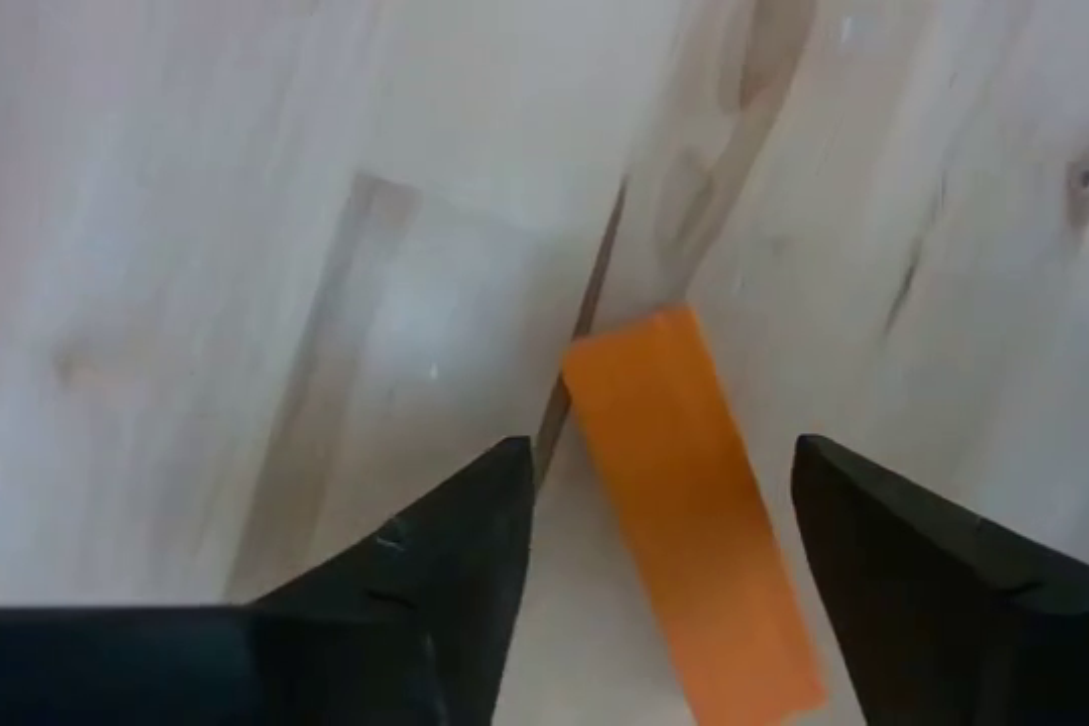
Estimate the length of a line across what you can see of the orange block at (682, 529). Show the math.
True span ≈ 2.3 cm
Endpoints: (632, 548), (761, 500)
Span in the image = √((761 − 632)² + (548 − 500)²) = 138 px
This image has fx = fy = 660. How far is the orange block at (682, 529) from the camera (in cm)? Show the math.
Distance from the camera = focal length × true span / span in the image = 660 × 2.3 / 138 = 11.0 cm
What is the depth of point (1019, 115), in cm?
12.4
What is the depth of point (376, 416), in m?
0.114
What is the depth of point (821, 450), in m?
0.098
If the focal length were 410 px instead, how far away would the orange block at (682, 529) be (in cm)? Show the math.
Distance from the camera = focal length × true span / span in the image = 410 × 2.3 / 138 = 6.8 cm
